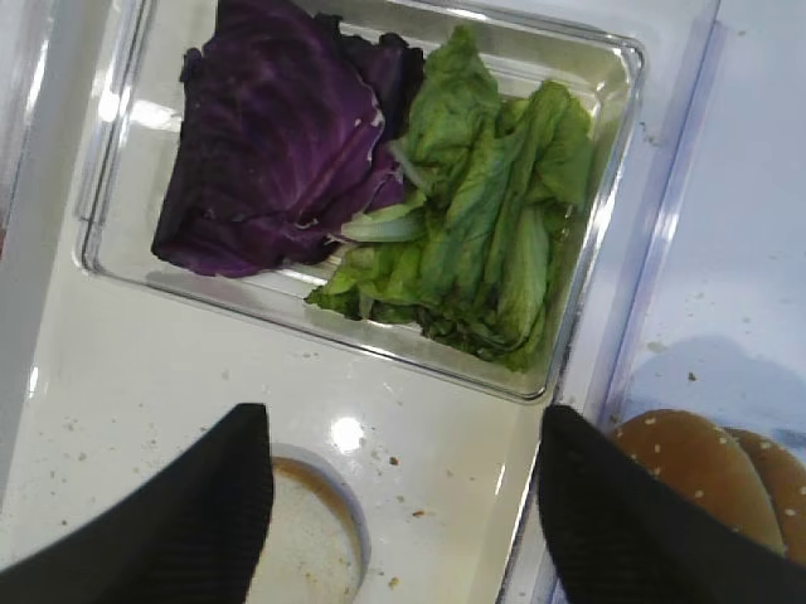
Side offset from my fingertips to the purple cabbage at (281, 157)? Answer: left: 4.9 centimetres
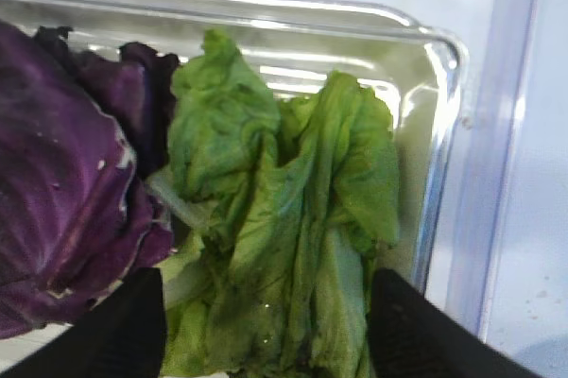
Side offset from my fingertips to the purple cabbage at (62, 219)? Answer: left: 6.4 centimetres
